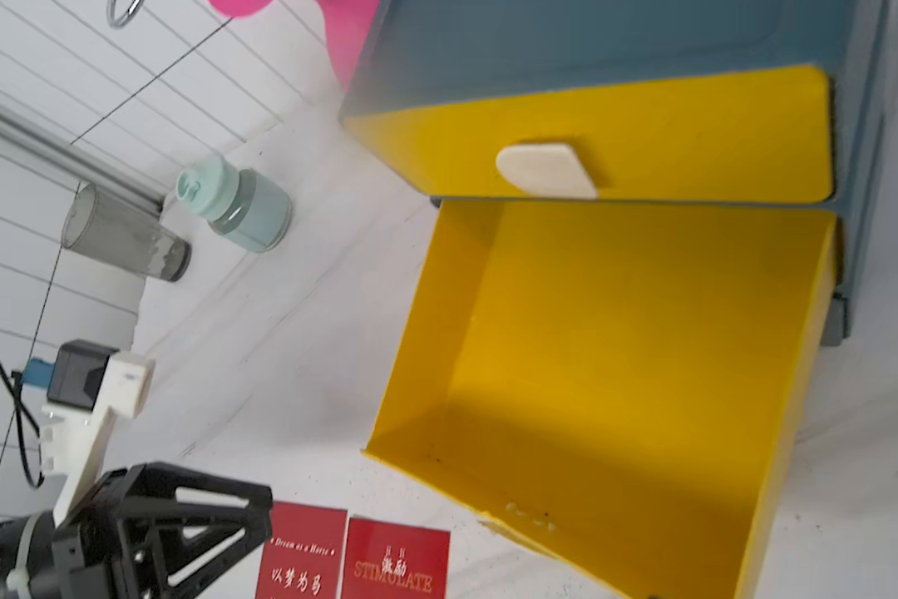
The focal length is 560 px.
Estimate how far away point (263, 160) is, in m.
0.750
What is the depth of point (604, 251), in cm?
31.4
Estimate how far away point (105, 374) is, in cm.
30.7
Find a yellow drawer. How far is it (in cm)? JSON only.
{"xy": [705, 136], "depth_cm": 18.0}
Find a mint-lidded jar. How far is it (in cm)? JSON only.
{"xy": [229, 195], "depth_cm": 60.0}
